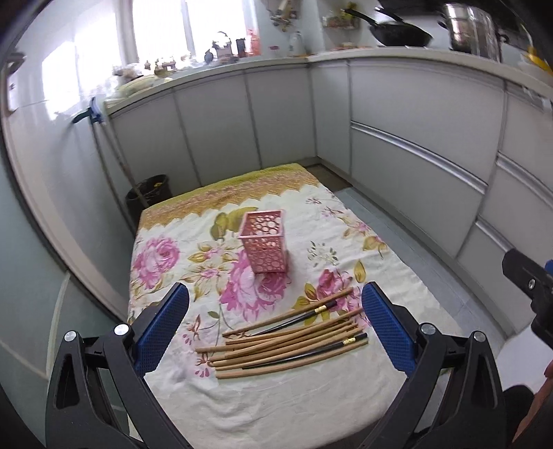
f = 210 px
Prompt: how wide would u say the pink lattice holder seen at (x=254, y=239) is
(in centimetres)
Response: About 7.2 cm.

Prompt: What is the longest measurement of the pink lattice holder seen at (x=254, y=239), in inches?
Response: About 4.7 in.

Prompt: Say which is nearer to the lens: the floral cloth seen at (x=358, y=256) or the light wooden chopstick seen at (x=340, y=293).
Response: The light wooden chopstick.

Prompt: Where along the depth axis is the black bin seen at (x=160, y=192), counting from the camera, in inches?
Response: About 35.2 in.

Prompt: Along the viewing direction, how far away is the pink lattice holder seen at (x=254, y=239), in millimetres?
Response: About 358 mm.

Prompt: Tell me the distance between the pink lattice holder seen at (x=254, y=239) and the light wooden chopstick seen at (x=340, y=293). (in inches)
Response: About 7.0 in.

